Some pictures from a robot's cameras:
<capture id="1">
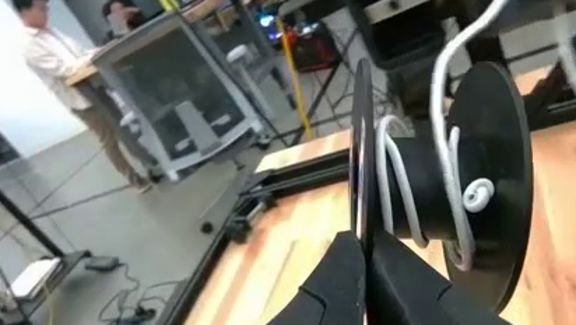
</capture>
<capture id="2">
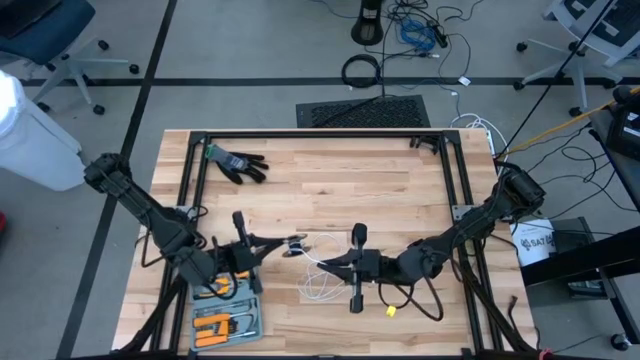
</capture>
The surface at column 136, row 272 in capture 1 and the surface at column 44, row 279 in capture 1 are 1.9 feet apart.
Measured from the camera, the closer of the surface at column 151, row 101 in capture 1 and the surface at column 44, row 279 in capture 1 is the surface at column 151, row 101 in capture 1.
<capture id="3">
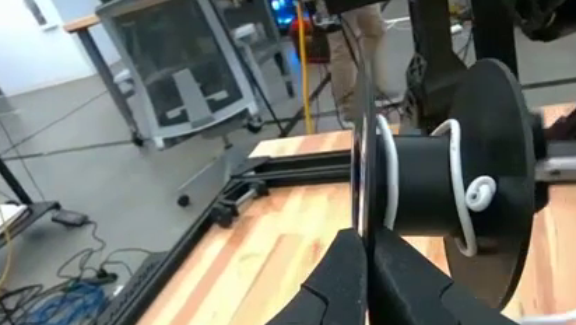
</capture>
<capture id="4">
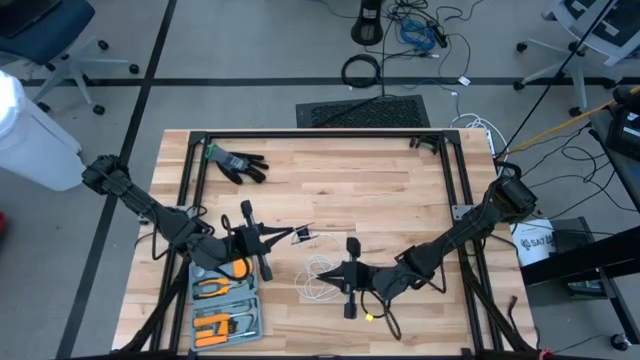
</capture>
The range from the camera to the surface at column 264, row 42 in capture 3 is 10.0 feet.
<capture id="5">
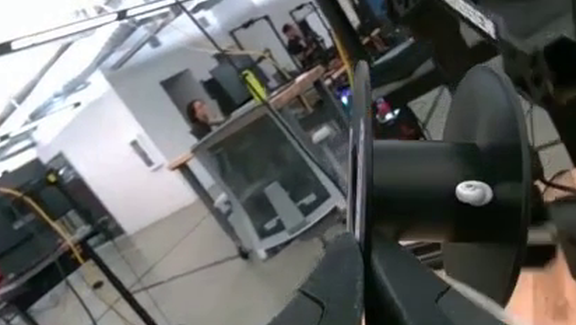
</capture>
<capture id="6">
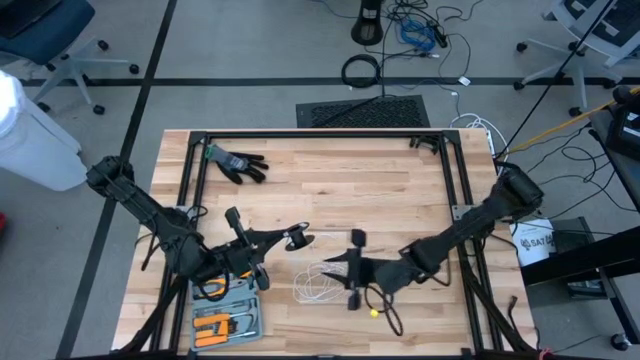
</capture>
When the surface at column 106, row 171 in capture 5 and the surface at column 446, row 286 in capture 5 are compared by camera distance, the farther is the surface at column 106, row 171 in capture 5.
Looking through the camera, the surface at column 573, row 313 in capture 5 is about 1.6 feet away.
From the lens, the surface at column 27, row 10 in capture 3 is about 16.9 feet away.
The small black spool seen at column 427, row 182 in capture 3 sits 0.4 feet from the camera.
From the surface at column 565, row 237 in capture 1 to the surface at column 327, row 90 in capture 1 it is 9.2 feet.
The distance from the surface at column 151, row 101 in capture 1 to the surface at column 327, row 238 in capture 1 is 5.7 feet.
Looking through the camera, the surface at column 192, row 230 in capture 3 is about 2.4 feet away.
